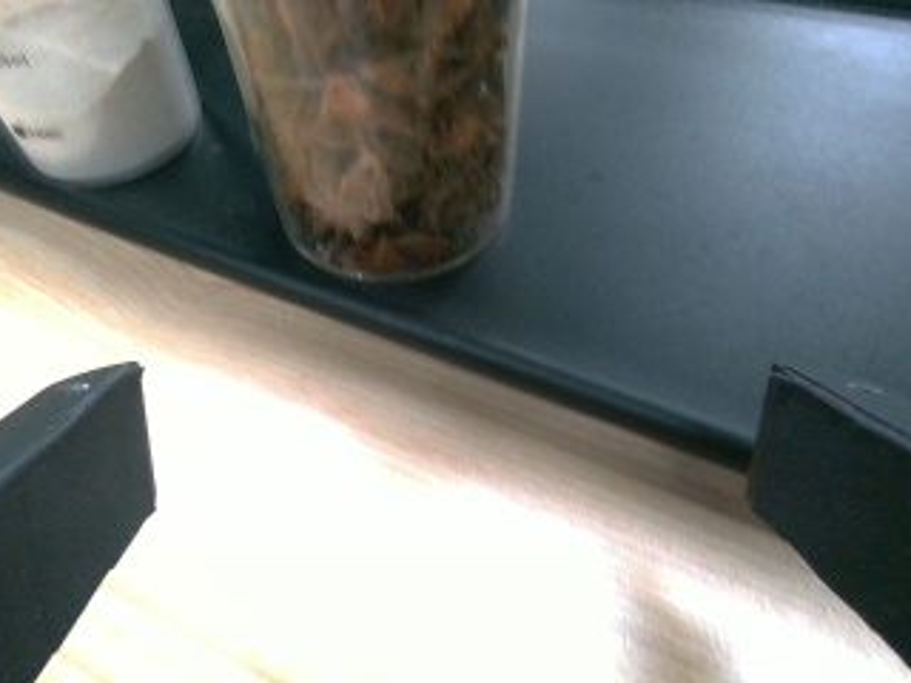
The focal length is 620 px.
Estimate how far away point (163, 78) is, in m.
0.18
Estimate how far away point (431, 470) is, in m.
0.14
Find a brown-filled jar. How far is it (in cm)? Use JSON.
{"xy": [380, 129], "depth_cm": 12.7}
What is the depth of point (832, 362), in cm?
13.4
